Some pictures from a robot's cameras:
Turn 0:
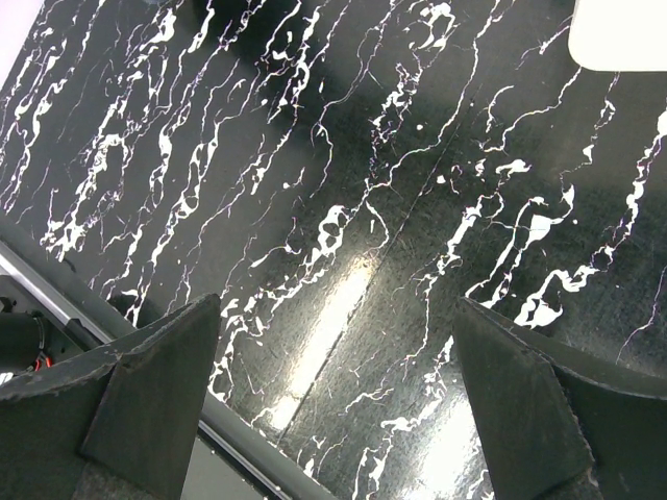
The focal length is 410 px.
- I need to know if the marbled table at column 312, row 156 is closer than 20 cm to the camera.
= no
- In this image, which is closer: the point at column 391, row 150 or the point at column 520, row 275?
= point at column 520, row 275
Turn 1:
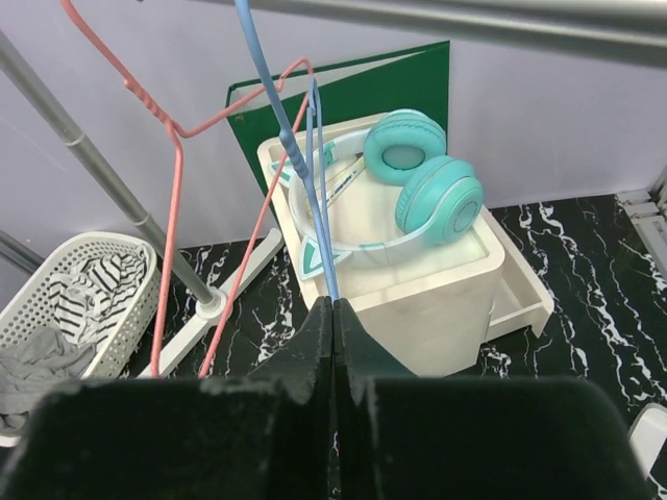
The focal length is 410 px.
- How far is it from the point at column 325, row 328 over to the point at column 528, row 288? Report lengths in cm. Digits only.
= 52.6
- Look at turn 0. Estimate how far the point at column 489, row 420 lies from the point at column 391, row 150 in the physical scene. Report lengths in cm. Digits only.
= 26.1
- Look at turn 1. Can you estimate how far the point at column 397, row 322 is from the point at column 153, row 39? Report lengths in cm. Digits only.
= 43.6
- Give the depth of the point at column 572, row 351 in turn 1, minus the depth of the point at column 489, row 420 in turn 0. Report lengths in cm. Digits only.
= 45.1
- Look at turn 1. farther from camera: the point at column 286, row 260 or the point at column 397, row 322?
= point at column 286, row 260
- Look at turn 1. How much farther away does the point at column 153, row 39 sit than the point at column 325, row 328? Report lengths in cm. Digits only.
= 37.4
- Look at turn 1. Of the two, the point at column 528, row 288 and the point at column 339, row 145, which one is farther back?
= point at column 528, row 288
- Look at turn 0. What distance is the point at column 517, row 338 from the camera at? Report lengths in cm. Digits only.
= 10.2
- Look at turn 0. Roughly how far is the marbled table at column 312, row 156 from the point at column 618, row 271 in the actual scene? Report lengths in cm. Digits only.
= 25.0
